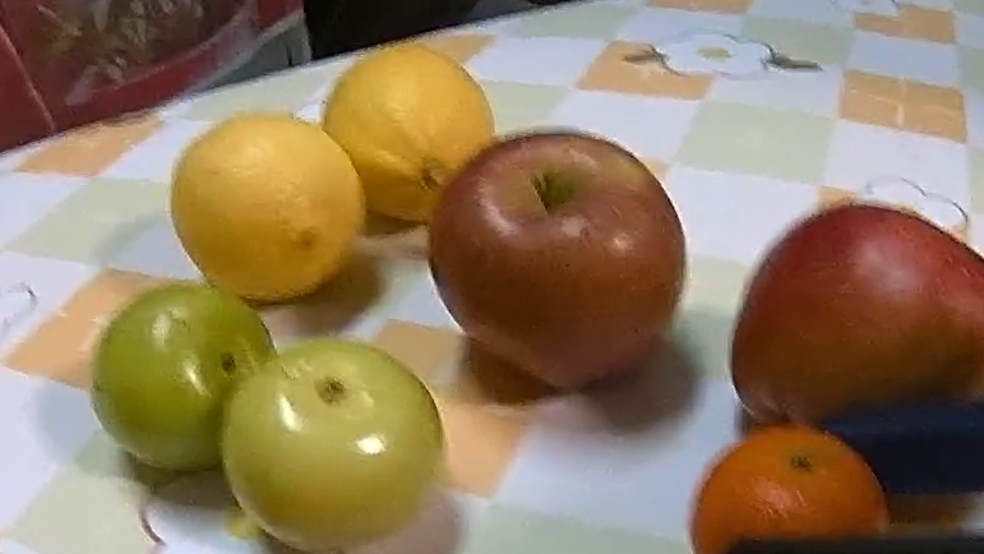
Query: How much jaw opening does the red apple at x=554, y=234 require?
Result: I'd estimate 63 mm.
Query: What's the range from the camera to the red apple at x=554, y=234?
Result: Approximately 219 mm.
